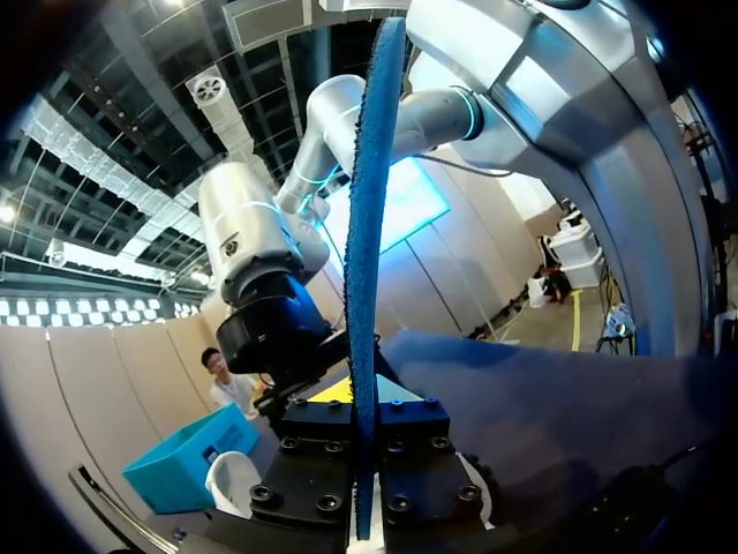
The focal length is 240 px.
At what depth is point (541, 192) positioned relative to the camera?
6.937ft

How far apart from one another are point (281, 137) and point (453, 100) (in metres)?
5.360

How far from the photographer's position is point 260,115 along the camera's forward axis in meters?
3.644

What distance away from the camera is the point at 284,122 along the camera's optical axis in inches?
161.77

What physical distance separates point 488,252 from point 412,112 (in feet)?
7.512

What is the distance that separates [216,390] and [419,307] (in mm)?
1914

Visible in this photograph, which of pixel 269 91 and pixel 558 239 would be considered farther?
pixel 269 91

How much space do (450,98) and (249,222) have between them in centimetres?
41.5

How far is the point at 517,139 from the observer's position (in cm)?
33.2

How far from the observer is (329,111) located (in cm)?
32.1

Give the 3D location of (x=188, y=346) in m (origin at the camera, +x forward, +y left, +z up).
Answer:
(2.146, 2.012, -0.722)

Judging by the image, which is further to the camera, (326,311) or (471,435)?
(326,311)

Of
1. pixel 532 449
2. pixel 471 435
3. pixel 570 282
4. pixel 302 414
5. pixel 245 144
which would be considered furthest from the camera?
pixel 245 144

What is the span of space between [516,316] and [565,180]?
2.071m

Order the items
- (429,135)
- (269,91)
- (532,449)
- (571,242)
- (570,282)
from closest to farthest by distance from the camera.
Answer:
(532,449)
(429,135)
(571,242)
(570,282)
(269,91)

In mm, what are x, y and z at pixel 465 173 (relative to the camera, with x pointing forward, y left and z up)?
(2359, -1091, 1210)

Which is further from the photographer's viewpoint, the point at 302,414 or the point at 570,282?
the point at 570,282

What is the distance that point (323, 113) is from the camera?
326mm

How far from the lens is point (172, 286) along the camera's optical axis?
214.96 inches

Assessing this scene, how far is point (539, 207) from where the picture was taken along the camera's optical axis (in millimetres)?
2226

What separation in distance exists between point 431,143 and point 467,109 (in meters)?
0.116

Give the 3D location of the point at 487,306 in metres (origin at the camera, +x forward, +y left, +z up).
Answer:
(2.249, -1.215, -0.238)

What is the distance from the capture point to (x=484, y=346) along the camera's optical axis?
0.429 m
